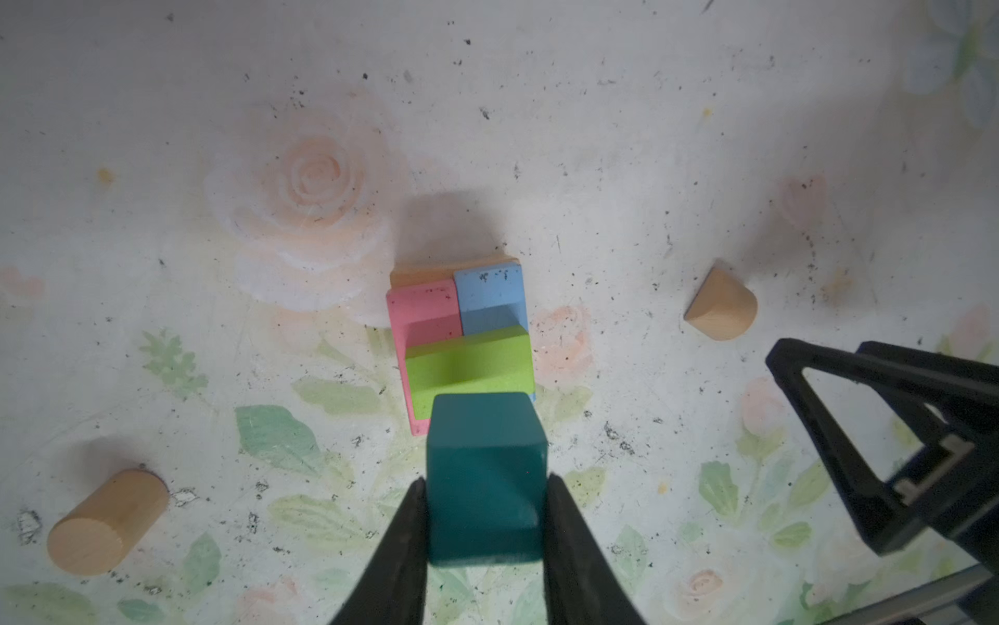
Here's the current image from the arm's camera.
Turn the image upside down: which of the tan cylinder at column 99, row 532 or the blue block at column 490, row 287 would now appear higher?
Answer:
the tan cylinder
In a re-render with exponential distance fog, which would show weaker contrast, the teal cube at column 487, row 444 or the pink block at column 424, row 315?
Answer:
the pink block
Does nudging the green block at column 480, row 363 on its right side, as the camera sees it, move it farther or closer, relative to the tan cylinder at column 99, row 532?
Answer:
closer
